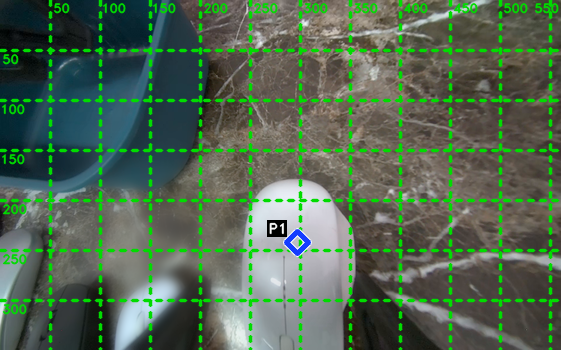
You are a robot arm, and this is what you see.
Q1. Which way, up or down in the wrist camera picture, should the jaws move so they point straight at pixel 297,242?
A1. up

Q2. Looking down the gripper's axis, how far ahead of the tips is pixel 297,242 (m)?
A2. 0.018 m

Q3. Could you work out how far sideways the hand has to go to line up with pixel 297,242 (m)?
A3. 0.010 m right

